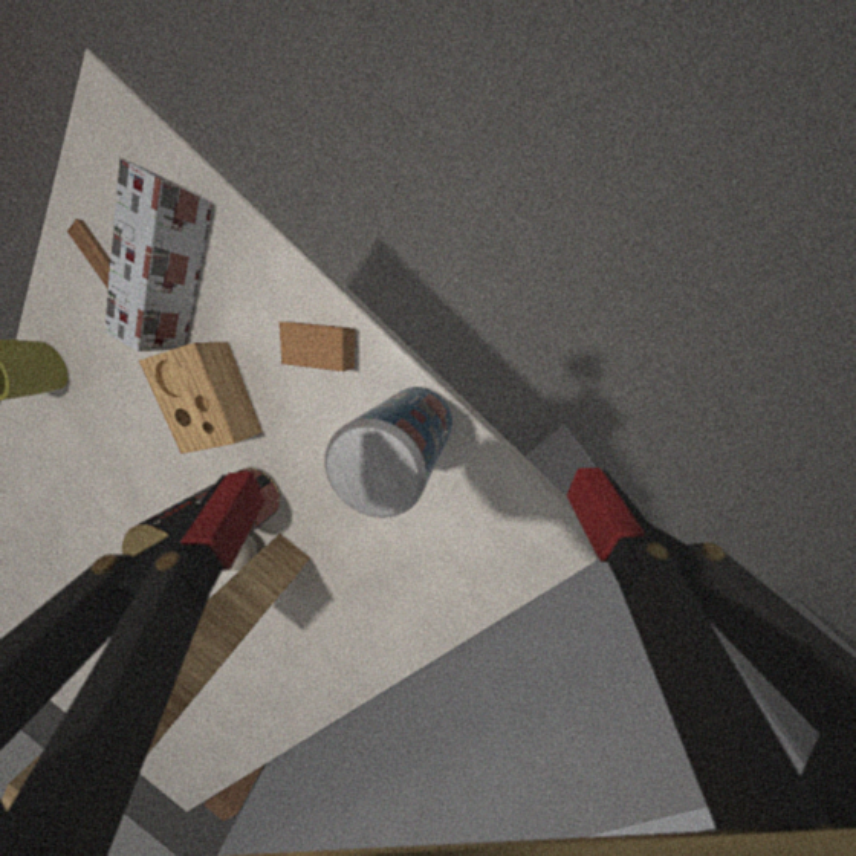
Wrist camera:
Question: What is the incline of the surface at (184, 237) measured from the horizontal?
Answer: around 90°

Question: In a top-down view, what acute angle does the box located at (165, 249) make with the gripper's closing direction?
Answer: around 63°

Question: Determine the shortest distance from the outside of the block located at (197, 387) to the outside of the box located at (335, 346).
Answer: around 0.07 m

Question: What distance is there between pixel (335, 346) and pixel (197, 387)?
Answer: around 0.15 m

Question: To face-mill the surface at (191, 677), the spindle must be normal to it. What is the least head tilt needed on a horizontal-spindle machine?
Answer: around 0°

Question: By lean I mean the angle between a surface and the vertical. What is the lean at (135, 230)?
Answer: around 90°

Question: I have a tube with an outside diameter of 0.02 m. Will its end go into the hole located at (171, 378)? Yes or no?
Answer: yes

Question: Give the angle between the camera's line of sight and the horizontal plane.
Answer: around 69°

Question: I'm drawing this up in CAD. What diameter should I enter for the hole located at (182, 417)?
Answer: around 0.02 m

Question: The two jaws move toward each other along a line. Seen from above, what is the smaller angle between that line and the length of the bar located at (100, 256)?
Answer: around 59°

